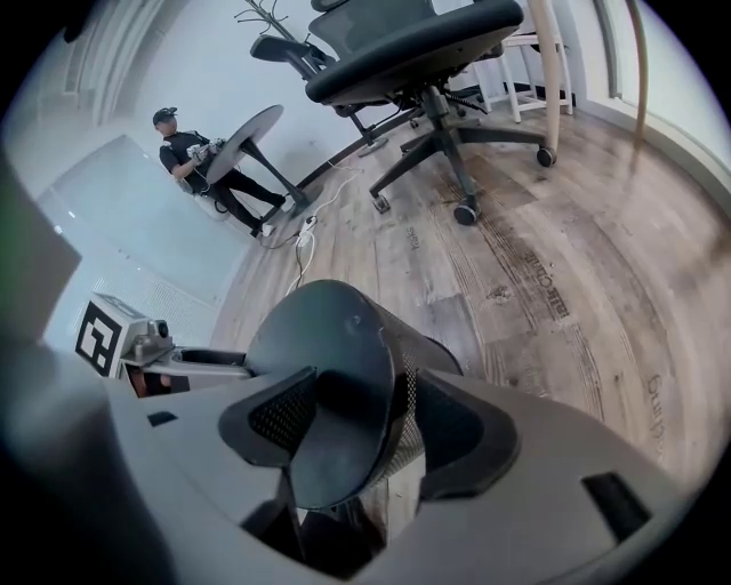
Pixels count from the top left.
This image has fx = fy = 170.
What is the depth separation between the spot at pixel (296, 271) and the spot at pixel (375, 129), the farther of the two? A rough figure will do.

about 0.56m

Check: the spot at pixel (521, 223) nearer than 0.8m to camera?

yep

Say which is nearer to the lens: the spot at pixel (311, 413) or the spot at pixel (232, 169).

the spot at pixel (311, 413)

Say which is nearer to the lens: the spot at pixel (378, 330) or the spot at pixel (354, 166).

the spot at pixel (378, 330)

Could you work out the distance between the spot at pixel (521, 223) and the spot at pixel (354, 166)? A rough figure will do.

about 1.30m

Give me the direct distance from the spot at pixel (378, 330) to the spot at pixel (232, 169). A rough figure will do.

about 2.01m

